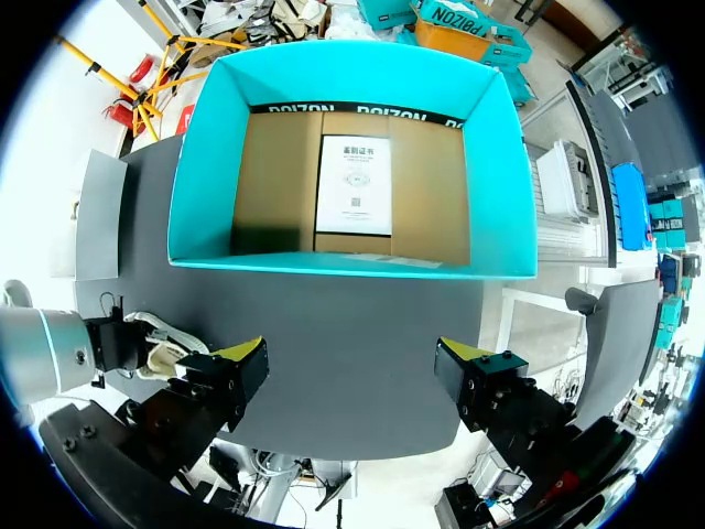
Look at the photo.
Input: How broad is the paper sheet seen at column 355, row 182? Roughly is fine.
Output: It's about 111 millimeters across.
Input: How far do you reckon the paper sheet seen at column 355, row 182 is from the shoebox seen at column 490, row 165? Roughly is fine.
Output: 209 millimeters or so.
